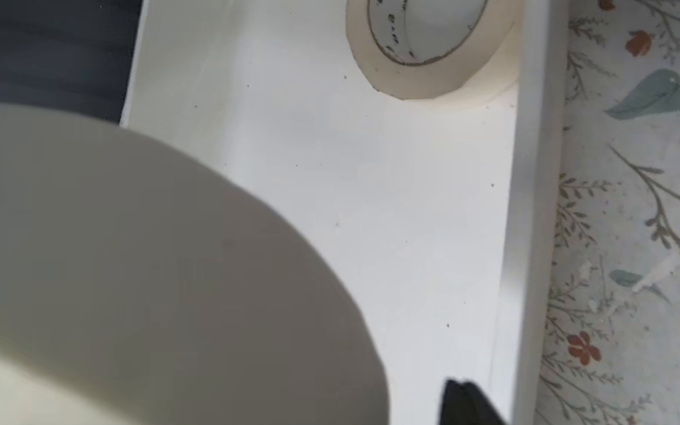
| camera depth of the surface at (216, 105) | 44 cm |
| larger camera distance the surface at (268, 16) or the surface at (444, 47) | the surface at (268, 16) |
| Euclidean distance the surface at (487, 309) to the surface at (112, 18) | 51 cm |
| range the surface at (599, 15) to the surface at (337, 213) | 20 cm |
